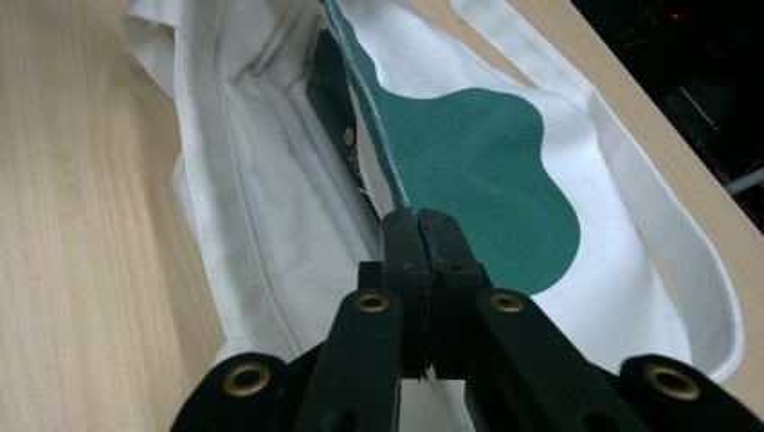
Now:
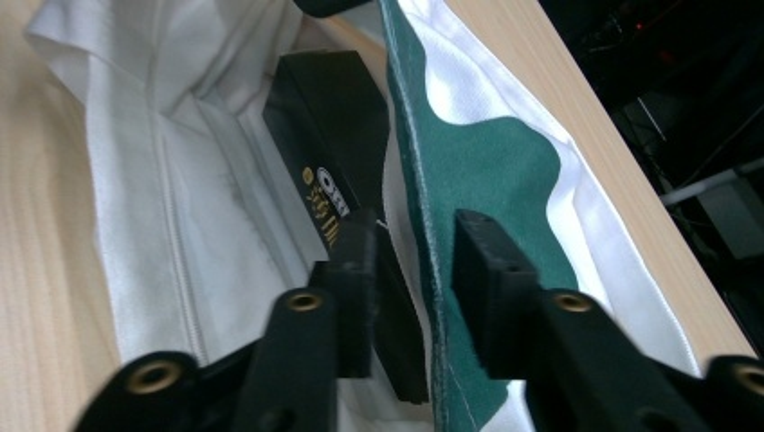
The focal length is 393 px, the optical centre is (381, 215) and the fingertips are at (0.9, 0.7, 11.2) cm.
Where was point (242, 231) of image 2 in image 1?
[297, 178]
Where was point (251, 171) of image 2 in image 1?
[301, 134]
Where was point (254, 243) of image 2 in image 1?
[308, 190]
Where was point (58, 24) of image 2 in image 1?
[151, 5]
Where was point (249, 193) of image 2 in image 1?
[301, 150]
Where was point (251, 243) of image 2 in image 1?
[305, 189]
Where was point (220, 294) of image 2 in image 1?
[279, 233]
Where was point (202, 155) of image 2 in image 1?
[262, 115]
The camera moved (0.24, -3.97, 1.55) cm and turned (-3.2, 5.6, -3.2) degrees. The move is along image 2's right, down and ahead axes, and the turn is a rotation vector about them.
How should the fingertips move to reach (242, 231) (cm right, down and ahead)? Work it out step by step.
Same point in image 1: (297, 178)
Lens distortion: small
With the camera's turn undone = (297, 178) rotated by (3.2, -5.6, 3.2) degrees = (258, 149)
Parallax in y = 149 - 231 = -82 px
Pixels from centre = 149 - 215 = -66 px
Depth = (focal length * move down - pixels from centre * move ahead) / parallax = (393 * (-3.97) - (-66) * 1.55) / (-82) = (-1560.21 - (-102.3)) / (-82) = -1457.91 / (-82) = 17.8 cm
Right of the camera = (x - centre x) * depth / focal length = (242 - 381) * 17.8 / 393 = -6.3 cm
Down from the camera = (y - centre y) * depth / focal length = (231 - 215) * 17.8 / 393 = 0.7 cm
Offset = (right, down, depth) - fingertips = (-6.3, 0.7, 17.8) - (0.9, 0.7, 11.2) = (-7.2, 0.0, 6.6) cm
Is that point where the fingertips would close? no
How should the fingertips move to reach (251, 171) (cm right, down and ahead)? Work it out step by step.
Same point in image 1: (301, 134)
Lens distortion: small
With the camera's turn undone = (301, 134) rotated by (3.2, -5.6, 3.2) degrees = (264, 103)
Parallax in y = 103 - 171 = -68 px
Pixels from centre = 103 - 215 = -112 px
Depth = (focal length * move down - pixels from centre * move ahead) / parallax = (393 * (-3.97) - (-112) * 1.55) / (-68) = (-1560.21 - (-173.6)) / (-68) = -1386.61 / (-68) = 20.4 cm
Right of the camera = (x - centre x) * depth / focal length = (251 - 381) * 20.4 / 393 = -6.7 cm
Down from the camera = (y - centre y) * depth / focal length = (171 - 215) * 20.4 / 393 = -2.3 cm
Offset = (right, down, depth) - fingertips = (-6.7, -2.3, 20.4) - (0.9, 0.7, 11.2) = (-7.6, -3.0, 9.2) cm
Is that point where the fingertips would close? no
